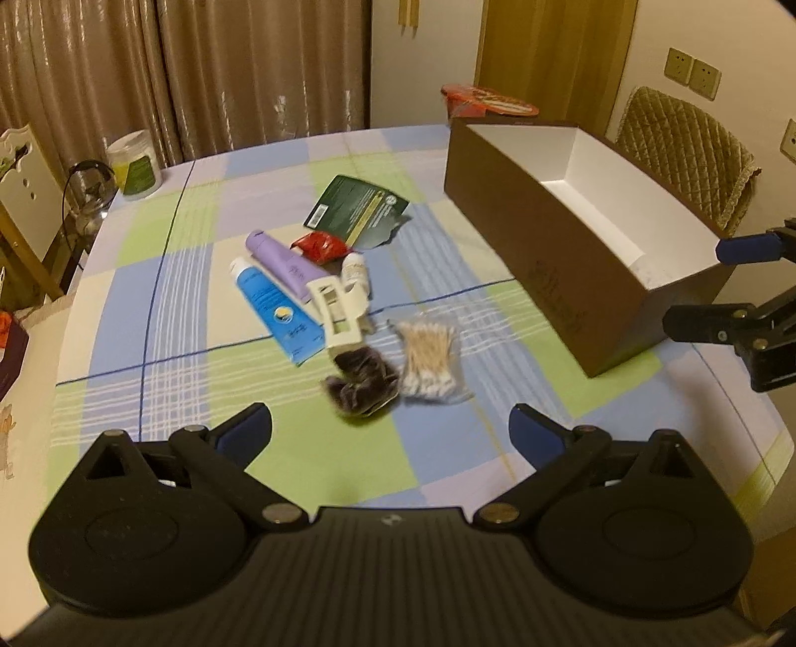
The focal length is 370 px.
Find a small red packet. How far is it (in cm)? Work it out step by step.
Pixel: (322, 248)
Edges: (312, 261), (328, 234)
Span in the image = sqrt((328 - 312)^2 + (261 - 234)^2) = 31 px
Actual span ≈ 3.5 cm
Depth = focal length * actual span / span in the image = 370 * 3.5 / 31 = 41.8 cm
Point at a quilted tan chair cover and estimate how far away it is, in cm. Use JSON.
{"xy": [667, 133], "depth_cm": 66.4}
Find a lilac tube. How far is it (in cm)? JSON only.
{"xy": [291, 268], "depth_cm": 38.6}
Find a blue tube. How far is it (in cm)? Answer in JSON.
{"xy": [291, 326], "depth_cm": 34.3}
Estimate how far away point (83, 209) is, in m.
0.777
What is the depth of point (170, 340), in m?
0.334
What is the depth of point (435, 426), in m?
0.290
